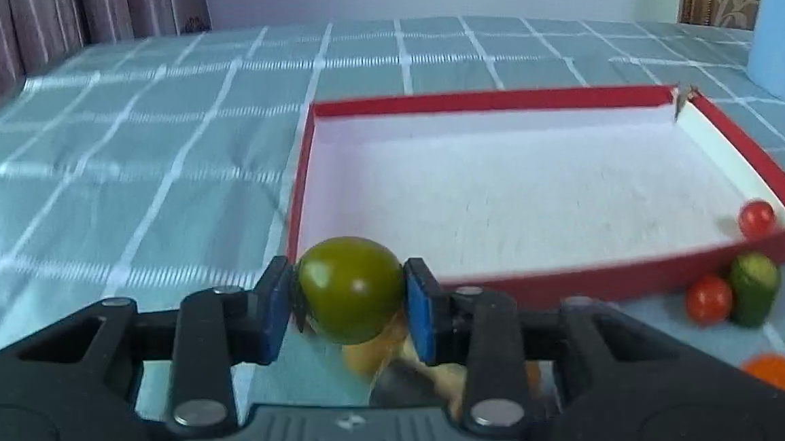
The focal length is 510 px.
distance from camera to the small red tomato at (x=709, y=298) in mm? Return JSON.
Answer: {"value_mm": 194}
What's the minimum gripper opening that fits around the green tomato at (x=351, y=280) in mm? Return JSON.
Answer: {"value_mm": 28}
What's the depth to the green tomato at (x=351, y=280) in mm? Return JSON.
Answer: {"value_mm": 138}
